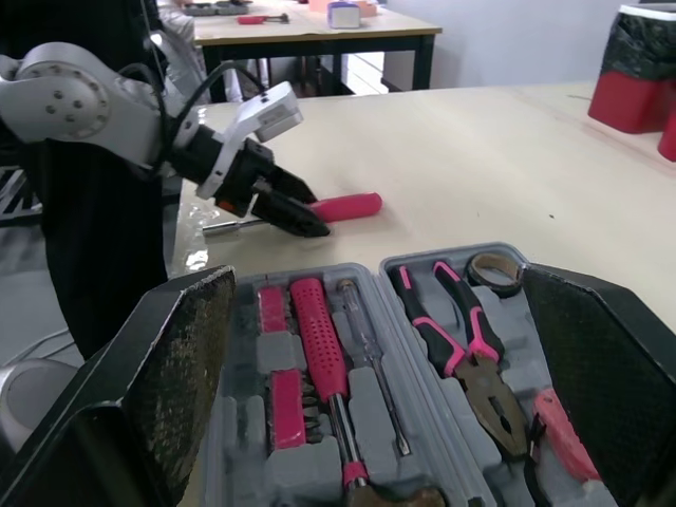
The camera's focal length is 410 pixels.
more distant of the spot at pixel <293, 268> / the spot at pixel <393, 491> - The spot at pixel <293, 268>.
the thin screwdriver near <362, 325> range from camera - 10.8 inches.
the spot at pixel <379, 243> depth - 15.0 inches.
farther item, the spot at pixel <405, 330> vs the spot at pixel <464, 453> - The spot at pixel <405, 330>.
real distance the spot at pixel <496, 412> to the thin screwdriver near <362, 325> - 3.7 inches.
farther from camera (the spot at pixel <496, 412> vs the spot at pixel <364, 329>) - The spot at pixel <364, 329>.
Euclidean distance the spot at pixel <464, 453> to the spot at pixel <393, 491> - 1.6 inches.
